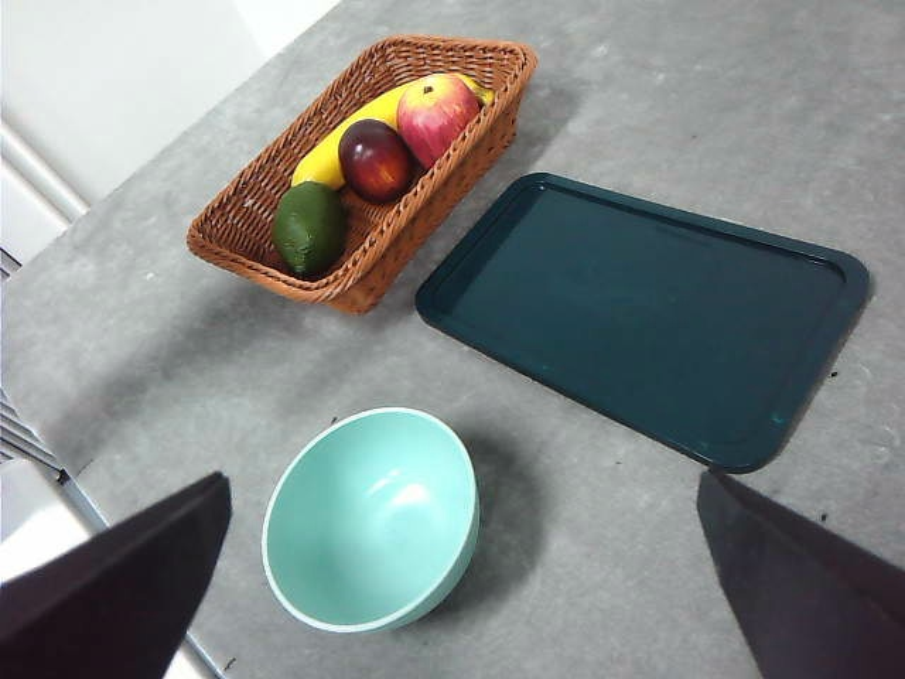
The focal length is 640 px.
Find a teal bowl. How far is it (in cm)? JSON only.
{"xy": [369, 538], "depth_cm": 38.2}
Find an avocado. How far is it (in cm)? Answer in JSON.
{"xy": [308, 222], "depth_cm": 50.5}
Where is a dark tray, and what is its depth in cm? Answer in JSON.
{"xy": [689, 326], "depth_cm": 40.0}
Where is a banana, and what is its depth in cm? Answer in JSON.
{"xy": [318, 166], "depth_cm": 55.4}
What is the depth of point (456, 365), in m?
0.444
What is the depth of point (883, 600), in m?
0.076
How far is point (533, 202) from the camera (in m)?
0.511
